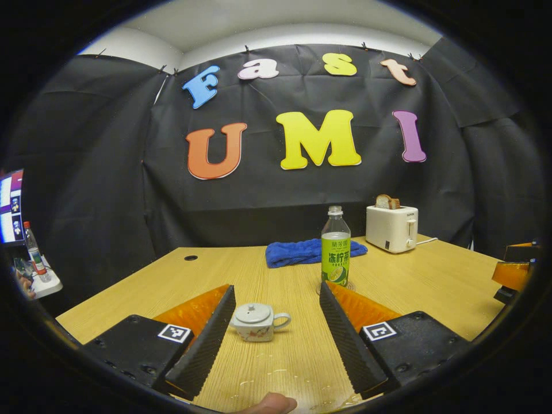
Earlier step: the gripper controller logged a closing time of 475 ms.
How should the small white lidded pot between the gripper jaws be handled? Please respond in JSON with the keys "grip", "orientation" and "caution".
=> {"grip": "gentle but secure", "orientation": "keep upright", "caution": "avoid dislodging the lid or knocking the pot against hard surfaces"}
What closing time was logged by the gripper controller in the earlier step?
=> The logged closing time was 475 ms.
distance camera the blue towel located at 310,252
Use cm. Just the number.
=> 51.6
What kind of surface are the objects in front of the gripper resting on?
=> A light wooden tabletop.
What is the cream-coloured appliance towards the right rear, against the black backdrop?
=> It is a toaster with bread protruding from the top.
